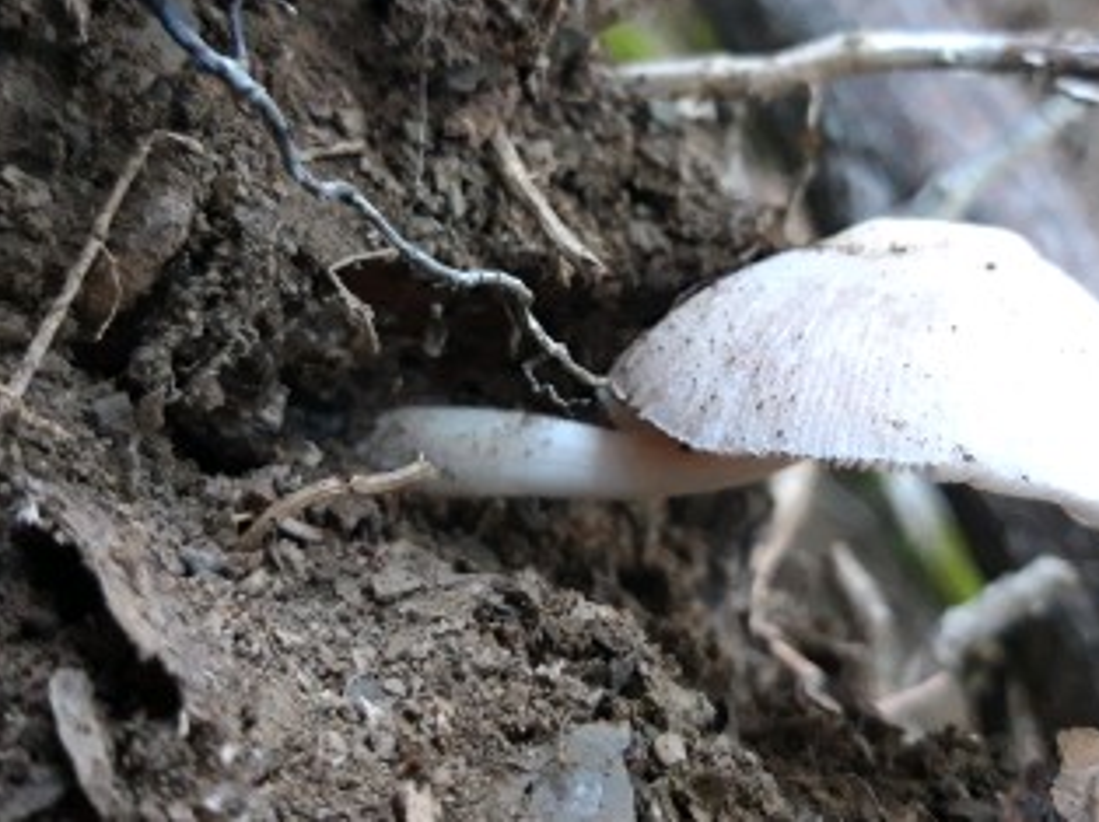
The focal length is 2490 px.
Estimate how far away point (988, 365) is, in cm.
23.9
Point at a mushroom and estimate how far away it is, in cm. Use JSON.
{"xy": [866, 390], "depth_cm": 23.7}
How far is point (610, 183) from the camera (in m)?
0.27
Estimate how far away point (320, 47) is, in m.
0.25
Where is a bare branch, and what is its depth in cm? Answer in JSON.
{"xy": [344, 187], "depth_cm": 22.6}
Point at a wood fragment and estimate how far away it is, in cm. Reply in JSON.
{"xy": [85, 264], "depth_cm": 22.2}
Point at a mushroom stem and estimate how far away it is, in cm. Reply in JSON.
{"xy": [551, 456], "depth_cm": 26.2}
